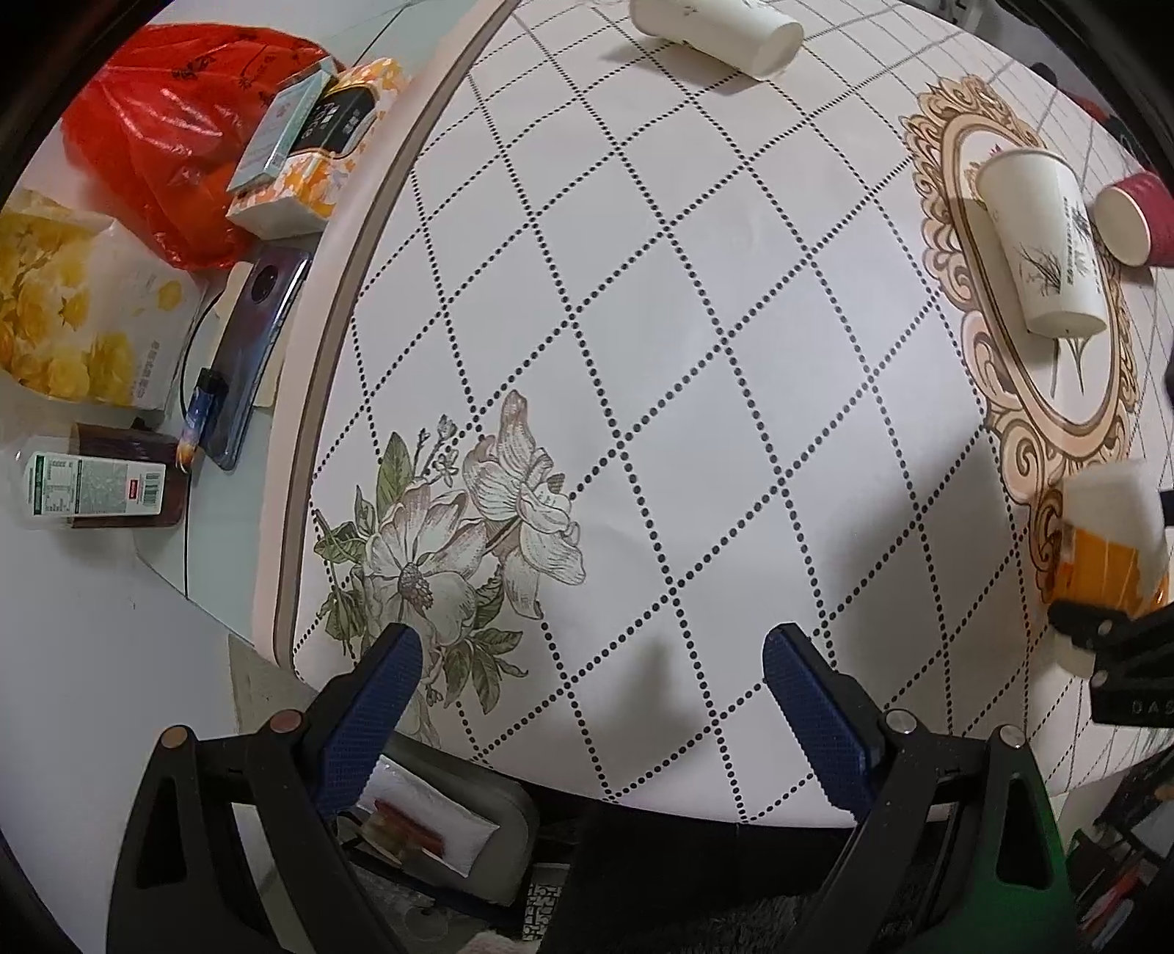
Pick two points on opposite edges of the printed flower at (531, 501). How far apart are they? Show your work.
Real span ≈ 3.6 cm
Edges: (487, 518), (560, 491)
Apparent span = √((560 - 487)² + (518 - 491)²) = 78 px
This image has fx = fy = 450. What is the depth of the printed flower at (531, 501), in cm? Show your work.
Distance = focal length × real span / apparent span = 450 × 3.6 / 78 = 20.8 cm
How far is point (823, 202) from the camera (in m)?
0.171
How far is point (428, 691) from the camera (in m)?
0.208
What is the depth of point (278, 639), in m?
0.232
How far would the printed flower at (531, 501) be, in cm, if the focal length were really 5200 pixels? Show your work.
Distance = focal length × real span / apparent span = 5200 × 3.6 / 78 = 240.0 cm
